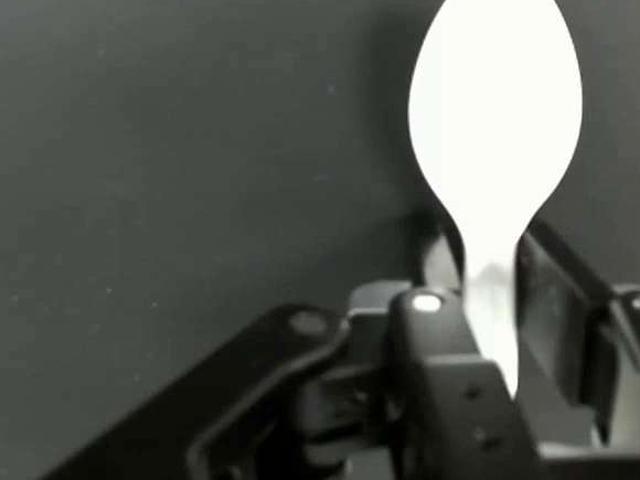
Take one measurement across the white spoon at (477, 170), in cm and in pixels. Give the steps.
True size ~ 2.8 cm
Edge pixels: (415, 155), (553, 189)
Size in pixels = sqrt((553 - 415)**2 + (189 - 155)**2) = 142 px
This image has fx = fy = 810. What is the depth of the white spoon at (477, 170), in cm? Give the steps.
Distance = focal length * true size / size in pixels = 810 * 2.8 / 142 = 16.0 cm
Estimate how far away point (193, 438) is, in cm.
9.6
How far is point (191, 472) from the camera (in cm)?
9.0
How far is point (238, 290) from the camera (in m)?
0.181
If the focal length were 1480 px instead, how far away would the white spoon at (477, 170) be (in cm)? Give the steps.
Distance = focal length * true size / size in pixels = 1480 * 2.8 / 142 = 29.2 cm
